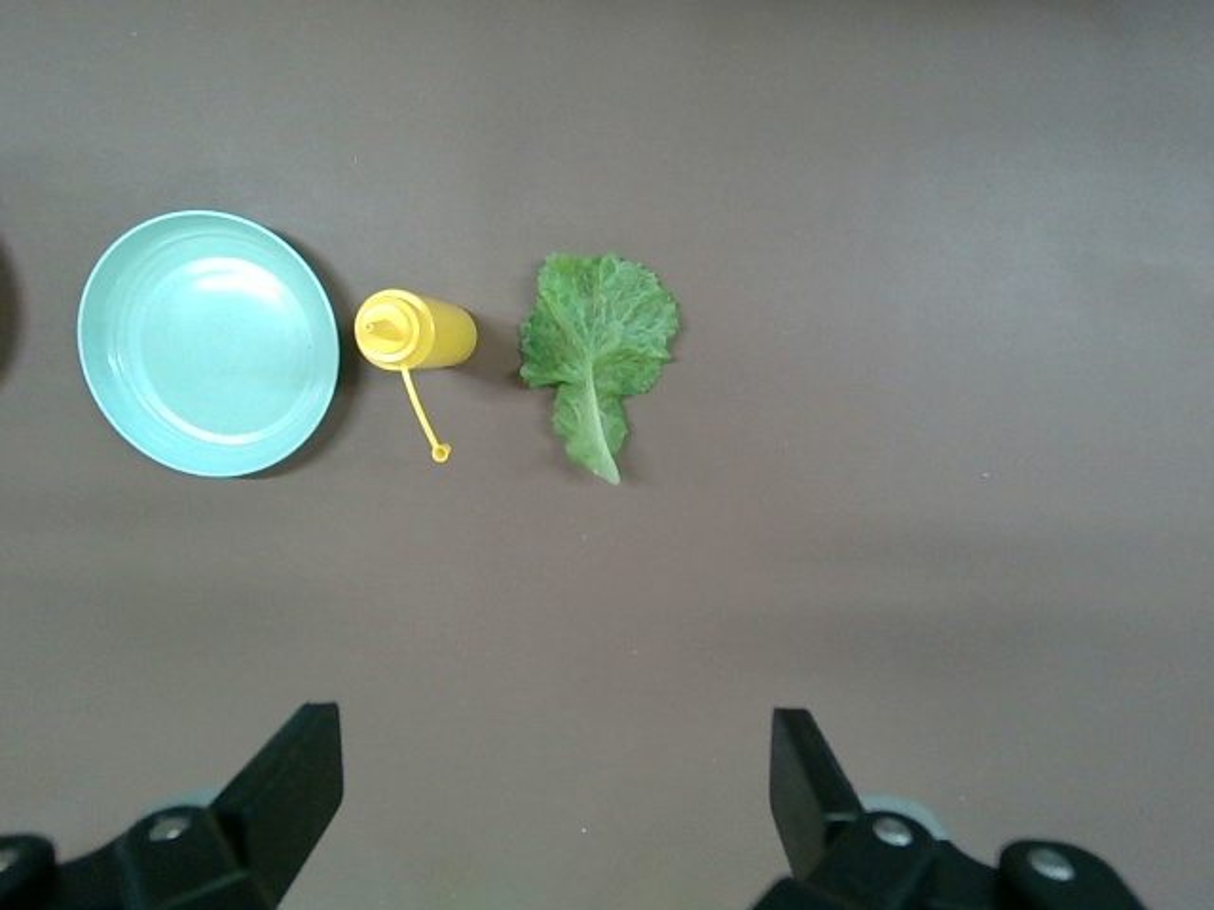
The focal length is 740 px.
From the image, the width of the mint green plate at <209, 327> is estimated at 199 millimeters.
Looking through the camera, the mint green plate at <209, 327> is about 567 millimeters away.
